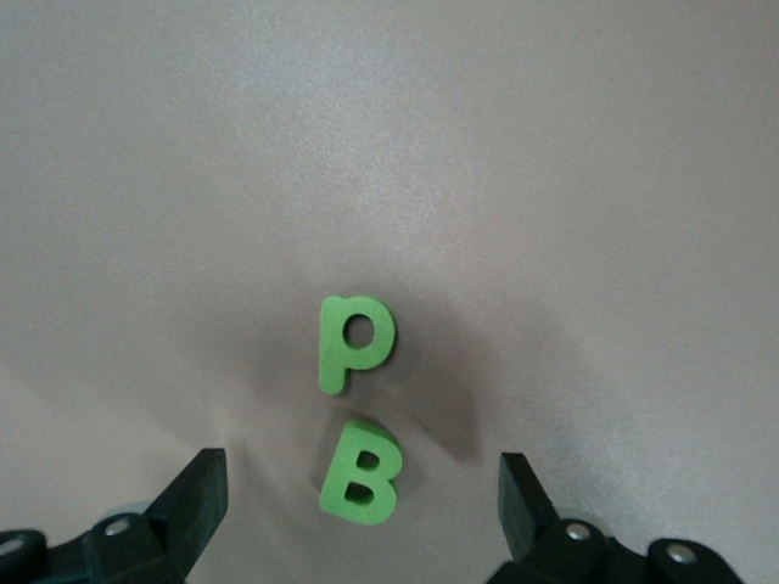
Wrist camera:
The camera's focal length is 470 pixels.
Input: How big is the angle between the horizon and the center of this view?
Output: 87°.
